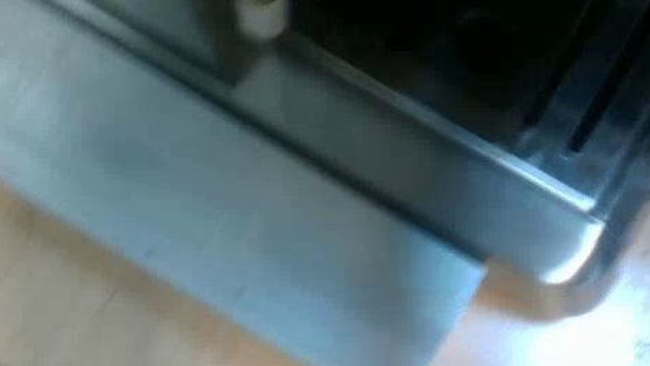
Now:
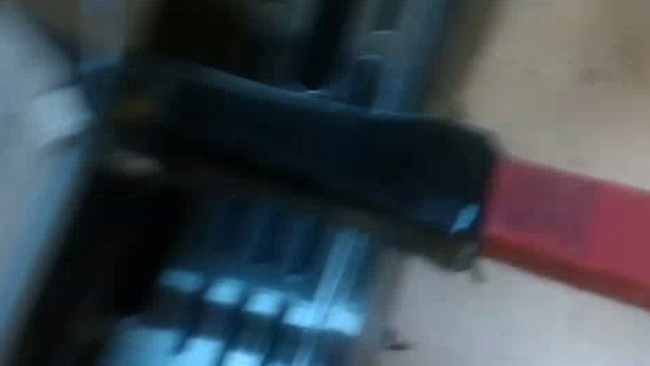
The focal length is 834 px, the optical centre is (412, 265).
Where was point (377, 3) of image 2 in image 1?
out of view
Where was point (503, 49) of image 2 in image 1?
out of view
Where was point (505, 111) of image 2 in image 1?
out of view
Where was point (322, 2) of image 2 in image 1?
out of view
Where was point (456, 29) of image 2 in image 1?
out of view
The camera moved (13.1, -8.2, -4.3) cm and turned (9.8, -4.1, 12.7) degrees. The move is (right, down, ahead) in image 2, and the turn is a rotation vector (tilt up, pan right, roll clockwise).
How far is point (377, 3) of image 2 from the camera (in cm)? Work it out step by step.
In image 1: out of view, so can't triangulate
Estimated depth: about 34.1 cm
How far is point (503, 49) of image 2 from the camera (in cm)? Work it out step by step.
In image 1: out of view, so can't triangulate
Estimated depth: about 39.8 cm
